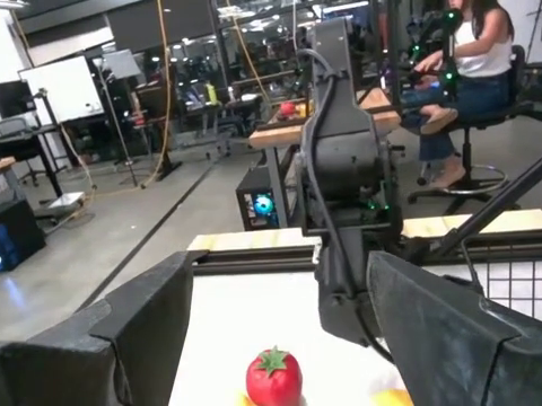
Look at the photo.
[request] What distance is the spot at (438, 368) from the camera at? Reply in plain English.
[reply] Around 0.08 meters.
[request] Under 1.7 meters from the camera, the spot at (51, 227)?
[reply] no
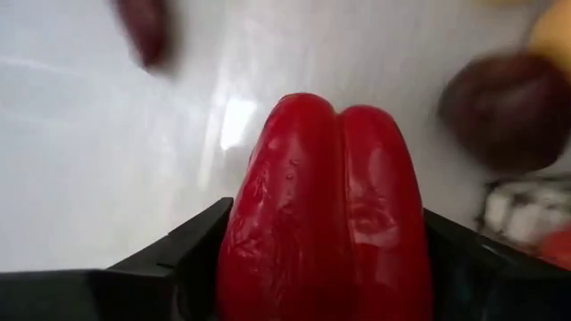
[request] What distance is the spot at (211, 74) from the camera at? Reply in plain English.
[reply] Around 0.22 meters.
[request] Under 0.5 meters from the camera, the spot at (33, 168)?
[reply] yes
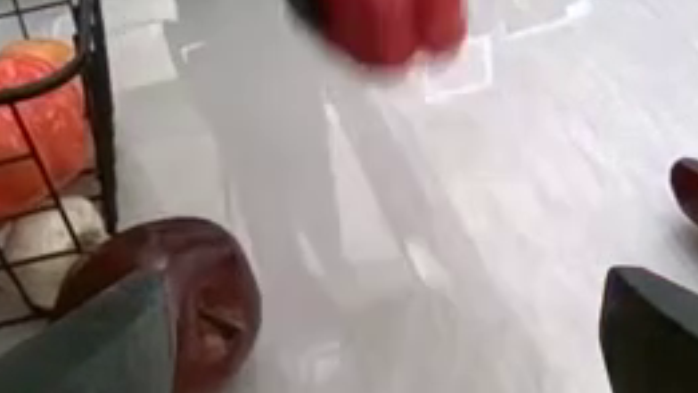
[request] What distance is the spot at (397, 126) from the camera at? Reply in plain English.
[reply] Around 0.47 meters.
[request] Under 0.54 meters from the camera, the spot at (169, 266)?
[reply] yes
